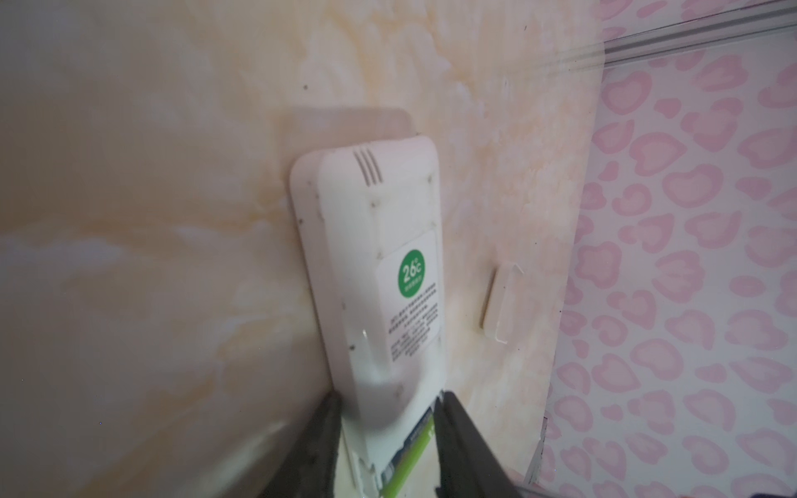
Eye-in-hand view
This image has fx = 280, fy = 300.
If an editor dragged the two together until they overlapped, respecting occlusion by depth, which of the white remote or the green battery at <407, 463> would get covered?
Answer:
the green battery
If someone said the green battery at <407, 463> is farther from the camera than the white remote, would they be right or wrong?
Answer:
right
